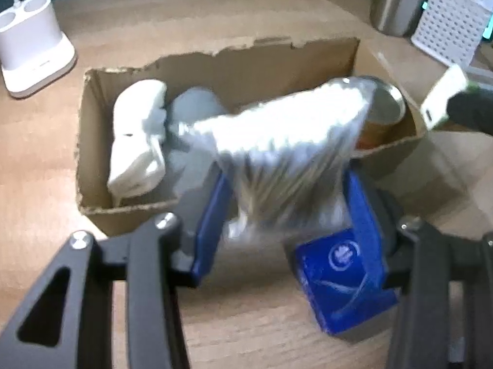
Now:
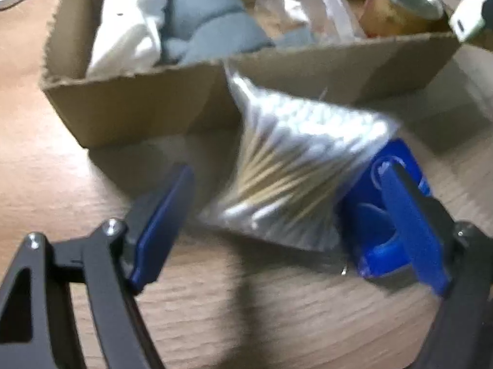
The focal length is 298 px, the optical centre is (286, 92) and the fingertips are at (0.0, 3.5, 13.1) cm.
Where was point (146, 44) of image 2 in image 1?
[153, 167]
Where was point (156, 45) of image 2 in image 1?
[161, 164]
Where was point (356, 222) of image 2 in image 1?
[320, 293]
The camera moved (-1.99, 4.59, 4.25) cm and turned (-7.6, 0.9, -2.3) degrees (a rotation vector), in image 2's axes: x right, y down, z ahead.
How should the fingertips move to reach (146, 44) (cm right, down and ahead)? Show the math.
Same point in image 1: (153, 167)
Lens distortion: too large to triangulate
Depth ≈ 14.0 cm
Right of the camera ≈ -7.2 cm
Down from the camera ≈ -2.5 cm
From the fingertips = (right, down, depth) - fingertips = (-7.2, -2.5, 14.0) - (0.0, 3.5, 13.1) = (-7.2, -6.0, 0.9) cm
Would closing now pinch that exact spot? no
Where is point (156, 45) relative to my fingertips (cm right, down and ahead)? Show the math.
Same point in image 1: (161, 164)
Lens distortion: too large to triangulate
Depth ≈ 14.6 cm
Right of the camera ≈ -6.9 cm
Down from the camera ≈ -2.5 cm
From the fingertips = (right, down, depth) - fingertips = (-6.9, -2.5, 14.6) - (0.0, 3.5, 13.1) = (-6.9, -6.0, 1.5) cm
Would closing now pinch that exact spot? no
